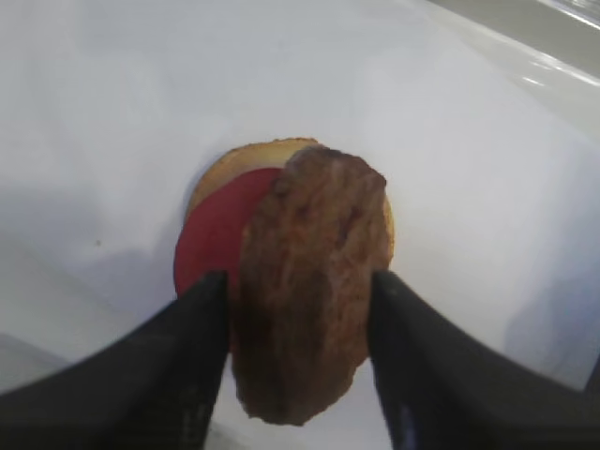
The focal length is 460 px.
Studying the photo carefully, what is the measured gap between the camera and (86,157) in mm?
215

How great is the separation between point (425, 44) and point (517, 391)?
186 millimetres

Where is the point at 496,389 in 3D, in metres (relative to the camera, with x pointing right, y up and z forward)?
(0.027, -0.025, 0.064)

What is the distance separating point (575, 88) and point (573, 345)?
0.402 ft

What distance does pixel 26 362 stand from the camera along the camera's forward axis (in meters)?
0.217

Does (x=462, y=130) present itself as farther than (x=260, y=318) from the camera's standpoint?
Yes

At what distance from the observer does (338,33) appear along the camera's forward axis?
0.214 meters

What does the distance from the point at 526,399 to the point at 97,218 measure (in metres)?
0.201

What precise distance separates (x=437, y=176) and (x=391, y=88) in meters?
0.047

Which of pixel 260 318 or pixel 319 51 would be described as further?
pixel 319 51

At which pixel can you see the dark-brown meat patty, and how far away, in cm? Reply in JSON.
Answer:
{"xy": [309, 281], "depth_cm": 11.9}

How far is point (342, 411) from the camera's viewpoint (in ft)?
0.729

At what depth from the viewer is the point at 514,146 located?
219 millimetres

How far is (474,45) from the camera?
0.712 feet

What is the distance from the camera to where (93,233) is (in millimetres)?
216

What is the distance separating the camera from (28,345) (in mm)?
217

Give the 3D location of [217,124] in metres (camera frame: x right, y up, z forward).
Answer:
(-0.040, 0.041, 0.215)

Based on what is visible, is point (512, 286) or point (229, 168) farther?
point (512, 286)
